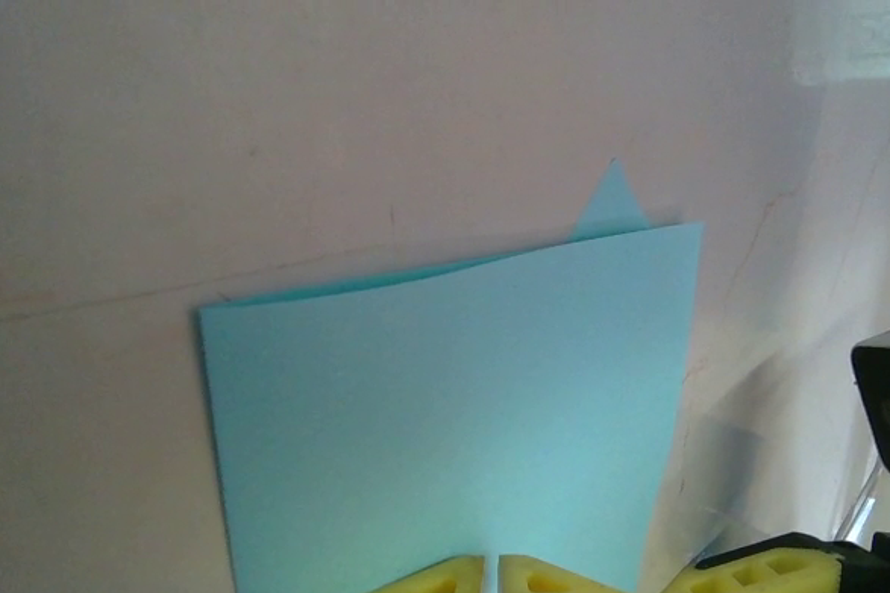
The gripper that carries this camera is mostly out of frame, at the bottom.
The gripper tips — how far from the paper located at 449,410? approx. 3.2 cm
